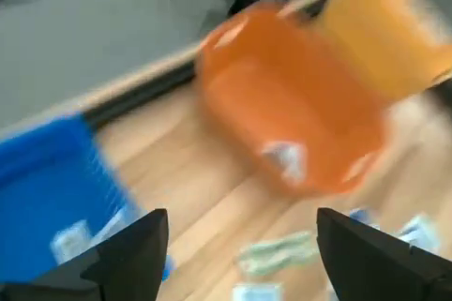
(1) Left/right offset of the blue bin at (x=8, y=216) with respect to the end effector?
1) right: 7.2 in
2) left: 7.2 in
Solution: 2)
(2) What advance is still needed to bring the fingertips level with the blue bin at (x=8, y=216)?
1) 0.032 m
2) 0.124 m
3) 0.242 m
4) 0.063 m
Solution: 2)
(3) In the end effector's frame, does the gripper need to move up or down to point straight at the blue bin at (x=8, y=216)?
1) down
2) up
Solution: 1)
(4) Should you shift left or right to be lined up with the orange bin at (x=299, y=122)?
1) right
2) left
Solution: 1)
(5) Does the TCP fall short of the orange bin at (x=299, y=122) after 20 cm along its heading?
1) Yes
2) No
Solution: 1)
